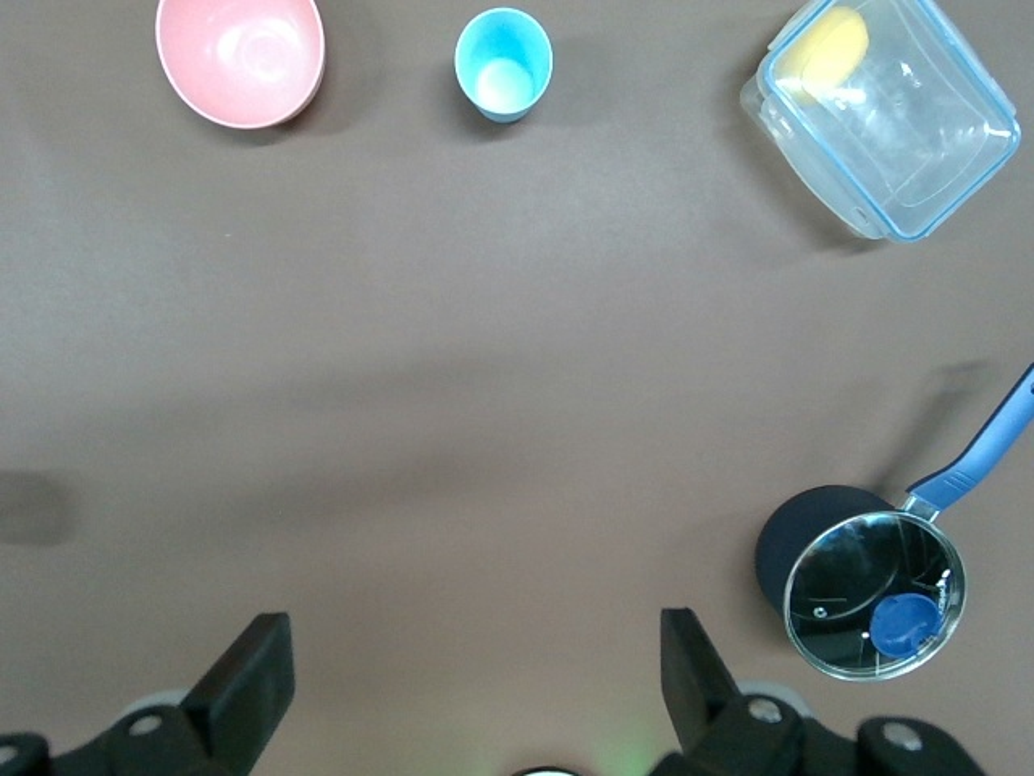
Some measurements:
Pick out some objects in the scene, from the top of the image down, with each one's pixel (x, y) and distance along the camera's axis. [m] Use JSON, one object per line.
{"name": "yellow object", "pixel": [832, 49], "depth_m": 0.514}
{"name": "pink bowl", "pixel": [238, 63], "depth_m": 0.539}
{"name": "blue cup", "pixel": [503, 63], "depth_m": 0.549}
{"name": "clear plastic container", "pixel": [884, 110], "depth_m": 0.526}
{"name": "glass pot lid", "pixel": [874, 595], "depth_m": 0.596}

